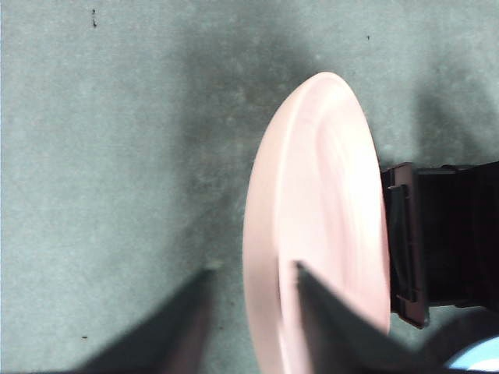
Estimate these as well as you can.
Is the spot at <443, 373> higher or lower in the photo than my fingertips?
lower
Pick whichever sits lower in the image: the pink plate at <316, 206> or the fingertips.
the fingertips
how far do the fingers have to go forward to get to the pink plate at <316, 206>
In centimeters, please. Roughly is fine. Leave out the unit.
9
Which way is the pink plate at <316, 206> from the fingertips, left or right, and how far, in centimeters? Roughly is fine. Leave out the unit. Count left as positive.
-4
